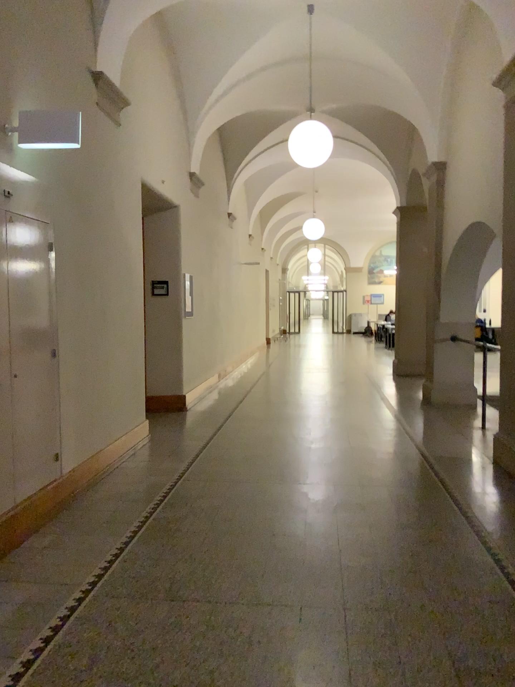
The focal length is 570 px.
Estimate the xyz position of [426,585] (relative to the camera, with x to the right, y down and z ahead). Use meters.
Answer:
(0.84, 1.22, 2.80)

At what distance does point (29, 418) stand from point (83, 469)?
96cm

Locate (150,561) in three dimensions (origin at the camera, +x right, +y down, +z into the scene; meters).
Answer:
(-0.57, 1.21, 3.06)

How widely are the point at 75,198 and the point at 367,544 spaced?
10.3 feet

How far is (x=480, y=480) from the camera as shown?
435 cm

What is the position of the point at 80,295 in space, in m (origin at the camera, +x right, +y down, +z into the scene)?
(-1.35, -0.31, 4.38)

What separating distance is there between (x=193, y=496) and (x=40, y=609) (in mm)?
1562

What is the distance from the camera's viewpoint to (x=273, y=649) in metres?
2.28

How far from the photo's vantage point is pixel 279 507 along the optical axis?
3857 millimetres

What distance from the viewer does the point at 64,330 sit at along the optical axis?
4.00m

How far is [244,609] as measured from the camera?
2.58 m

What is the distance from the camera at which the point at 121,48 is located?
4871 mm

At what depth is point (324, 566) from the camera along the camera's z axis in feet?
9.82

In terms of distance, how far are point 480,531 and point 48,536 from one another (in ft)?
8.53

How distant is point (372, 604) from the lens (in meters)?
2.63

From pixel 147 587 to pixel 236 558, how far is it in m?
0.53

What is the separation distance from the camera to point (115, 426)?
16.3ft

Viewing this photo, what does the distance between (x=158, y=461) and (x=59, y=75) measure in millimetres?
3108
